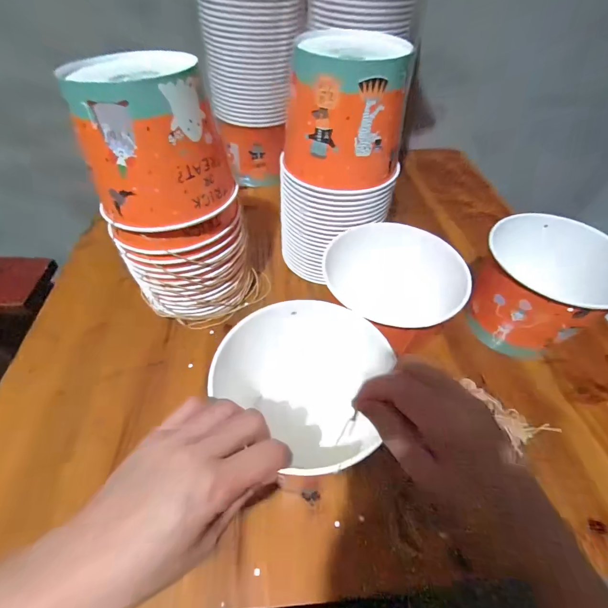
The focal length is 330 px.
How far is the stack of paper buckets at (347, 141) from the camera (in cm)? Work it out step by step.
Edges: (356, 29), (322, 284)
True size ≈ 36.5 cm
Size in pixels = √((356 − 322)² + (284 − 29)²) = 257 px
Distance = focal length × true size / size in pixels = 330 × 36.5 / 257 = 46.9 cm
